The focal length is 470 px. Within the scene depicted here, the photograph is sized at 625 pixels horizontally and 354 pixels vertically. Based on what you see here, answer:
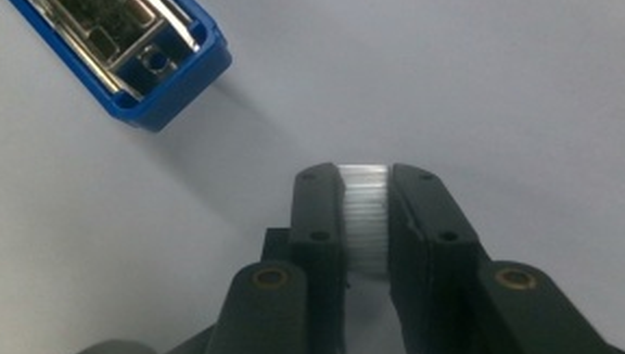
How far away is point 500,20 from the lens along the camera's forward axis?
116 mm

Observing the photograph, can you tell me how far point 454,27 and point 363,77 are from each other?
0.026 meters

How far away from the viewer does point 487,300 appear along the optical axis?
0.208 ft

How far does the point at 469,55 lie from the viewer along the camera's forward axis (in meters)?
0.115

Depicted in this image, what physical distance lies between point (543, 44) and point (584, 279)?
0.057 m

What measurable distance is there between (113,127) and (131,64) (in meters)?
0.046

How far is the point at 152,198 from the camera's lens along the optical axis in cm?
11.9

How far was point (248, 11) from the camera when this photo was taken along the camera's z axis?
4.82 inches

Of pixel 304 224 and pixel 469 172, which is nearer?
pixel 304 224

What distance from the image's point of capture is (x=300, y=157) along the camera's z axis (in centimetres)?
11.7

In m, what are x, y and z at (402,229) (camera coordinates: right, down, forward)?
(0.016, 0.009, 0.082)

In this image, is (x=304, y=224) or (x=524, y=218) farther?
(x=524, y=218)

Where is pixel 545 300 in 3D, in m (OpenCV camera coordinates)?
(0.031, 0.016, 0.062)

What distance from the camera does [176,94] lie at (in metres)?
0.088

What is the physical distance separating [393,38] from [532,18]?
0.113 ft

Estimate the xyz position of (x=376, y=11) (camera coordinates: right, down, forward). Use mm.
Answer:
(16, -42, 119)

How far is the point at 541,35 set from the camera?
0.375ft

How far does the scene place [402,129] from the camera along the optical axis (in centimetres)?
11.5

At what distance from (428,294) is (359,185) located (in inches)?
1.20

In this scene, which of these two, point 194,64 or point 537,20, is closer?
point 194,64

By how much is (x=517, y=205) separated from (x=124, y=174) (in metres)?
0.097
